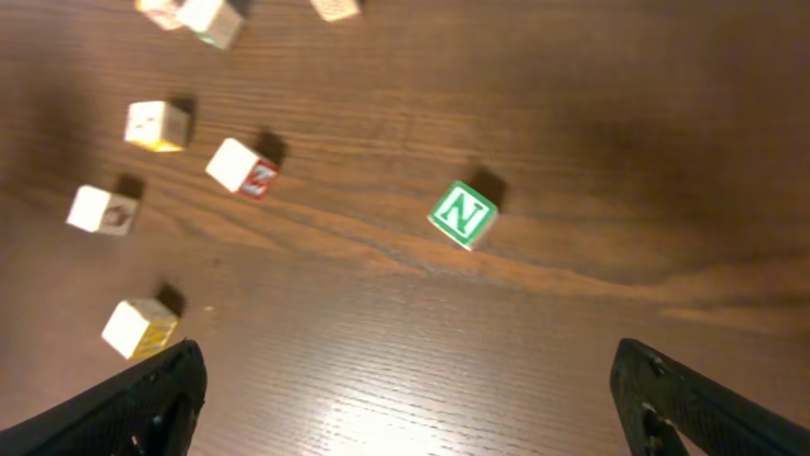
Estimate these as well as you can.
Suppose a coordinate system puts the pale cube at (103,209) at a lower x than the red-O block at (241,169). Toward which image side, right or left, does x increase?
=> Right
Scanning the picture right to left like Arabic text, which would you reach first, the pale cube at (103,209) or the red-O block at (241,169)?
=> The red-O block
